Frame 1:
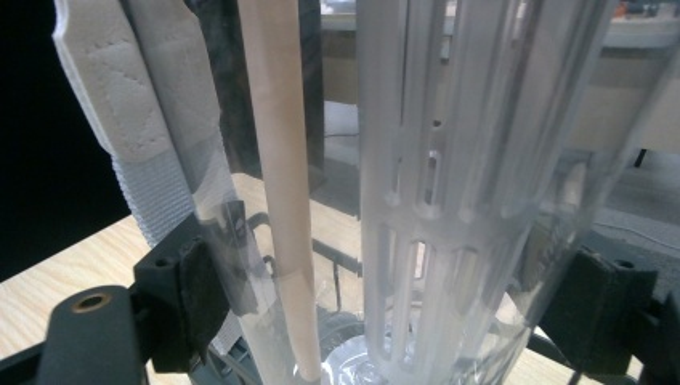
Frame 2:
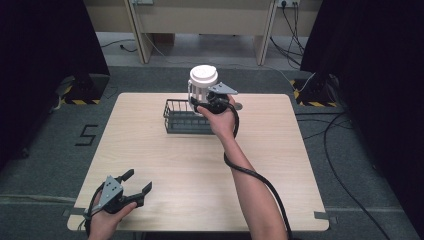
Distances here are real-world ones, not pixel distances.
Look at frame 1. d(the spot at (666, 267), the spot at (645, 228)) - 207 mm
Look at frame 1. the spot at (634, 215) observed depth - 1326 mm
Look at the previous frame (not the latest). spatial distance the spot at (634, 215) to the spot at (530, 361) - 1462 mm
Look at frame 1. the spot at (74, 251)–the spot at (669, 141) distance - 1635 mm
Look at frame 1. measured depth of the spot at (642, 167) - 1613 mm
